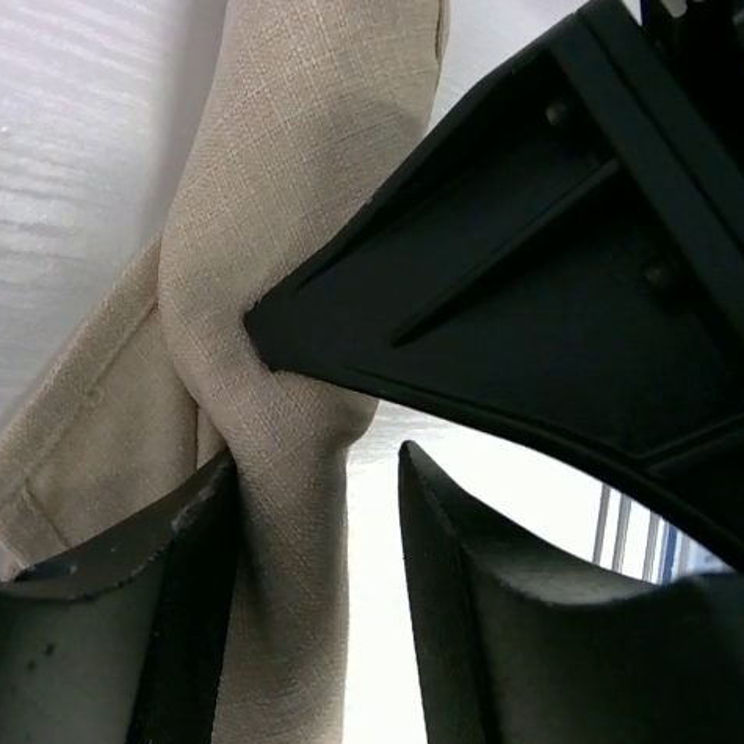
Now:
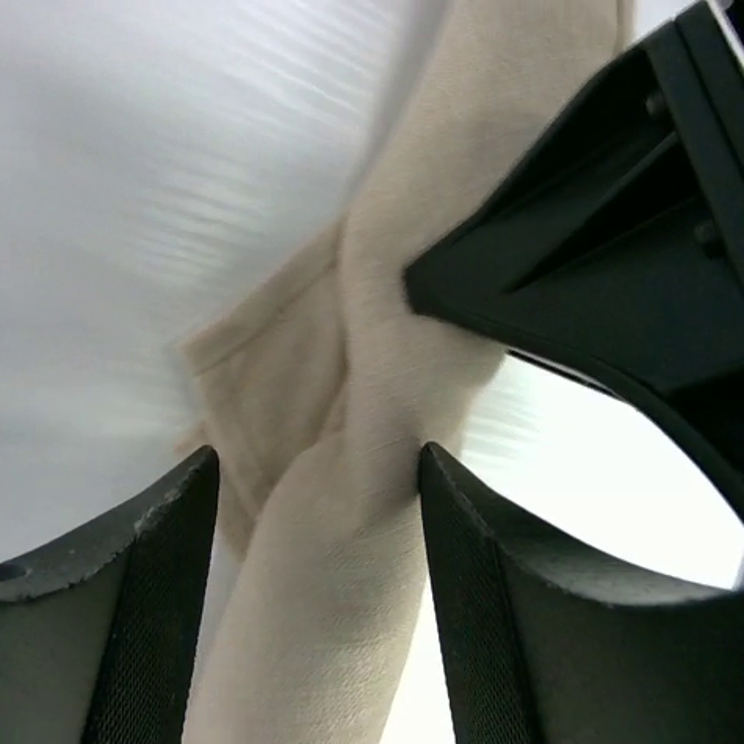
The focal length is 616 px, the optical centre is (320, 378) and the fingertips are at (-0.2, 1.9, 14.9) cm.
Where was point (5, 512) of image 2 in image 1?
out of view
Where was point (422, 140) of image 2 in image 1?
[241, 155]
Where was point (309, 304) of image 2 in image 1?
[127, 375]
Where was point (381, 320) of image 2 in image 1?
[232, 381]
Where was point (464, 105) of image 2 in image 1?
[291, 110]
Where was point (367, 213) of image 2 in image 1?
[184, 251]
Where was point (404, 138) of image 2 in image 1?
[216, 153]
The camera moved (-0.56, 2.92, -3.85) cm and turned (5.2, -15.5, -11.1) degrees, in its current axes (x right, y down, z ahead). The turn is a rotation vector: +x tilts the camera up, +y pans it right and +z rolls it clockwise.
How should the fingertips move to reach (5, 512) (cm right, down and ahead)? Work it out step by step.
Match in image 1: out of view, so can't triangulate
Depth ≈ 15.5 cm
Right of the camera = (x − centre x) × depth / focal length = (5 − 320) × 15.5 / 616 = -7.9 cm
Down from the camera = (y − centre y) × depth / focal length = (512 − 378) × 15.5 / 616 = 3.4 cm
Offset = (right, down, depth) − fingertips = (-7.9, 3.4, 15.5) − (-0.2, 1.9, 14.9) = (-7.7, 1.5, 0.6) cm
Between the fingers? no
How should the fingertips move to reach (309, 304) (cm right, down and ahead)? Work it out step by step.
Match in image 1: (127, 375)
Lens distortion: small
Without the rotation = (127, 375) rotated by (-5.2, 15.5, 11.1) degrees = (297, 410)
Parallax in y = 410 − 304 = 106 px
Pixels from centre = 410 − 378 = 32 px
Depth = (focal length × move down − pixels from centre × move ahead) / parallax = (616 × 2.92 − 32 × (-3.85)) / 106 = (1798.72 − (-123.2)) / 106 = 1921.92 / 106 = 18.1 cm
Right of the camera = (x − centre x) × depth / focal length = (309 − 320) × 18.1 / 616 = -0.3 cm
Down from the camera = (y − centre y) × depth / focal length = (304 − 378) × 18.1 / 616 = -2.2 cm
Offset = (right, down, depth) − fingertips = (-0.3, -2.2, 18.1) − (-0.2, 1.9, 14.9) = (-0.1, -4.1, 3.2) cm
Between the fingers? no
